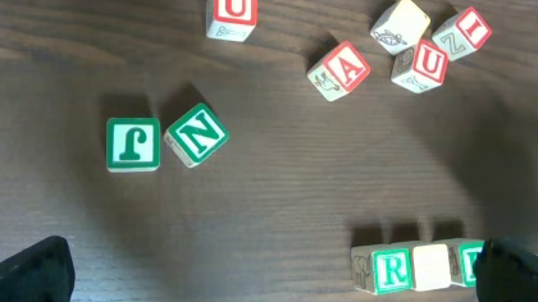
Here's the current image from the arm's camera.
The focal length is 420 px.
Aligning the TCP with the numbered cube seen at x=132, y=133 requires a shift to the left.
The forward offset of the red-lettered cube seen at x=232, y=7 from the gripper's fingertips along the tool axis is two hundred seventeen millimetres.
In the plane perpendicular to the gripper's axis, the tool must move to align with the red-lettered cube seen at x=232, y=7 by twenty-six millimetres left and thirteen millimetres up.
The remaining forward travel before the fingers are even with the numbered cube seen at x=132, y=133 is one hundred forty-six millimetres.
